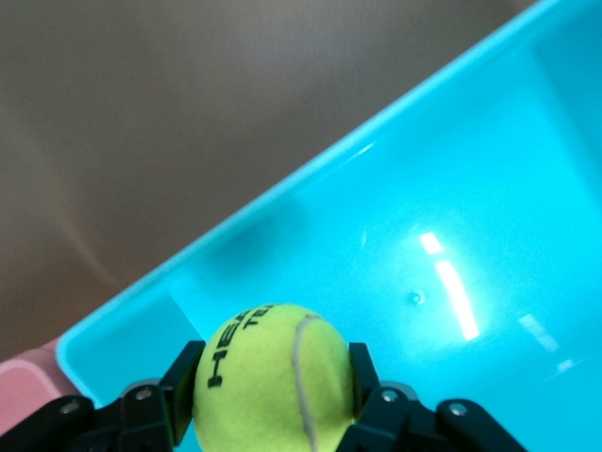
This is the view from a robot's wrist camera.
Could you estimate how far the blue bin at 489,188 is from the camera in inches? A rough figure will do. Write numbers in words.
Ten inches.
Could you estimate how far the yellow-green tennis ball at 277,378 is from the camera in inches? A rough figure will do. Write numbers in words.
Four inches.
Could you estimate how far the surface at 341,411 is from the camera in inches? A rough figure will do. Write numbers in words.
Five inches.
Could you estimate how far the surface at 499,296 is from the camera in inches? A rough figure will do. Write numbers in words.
Ten inches.
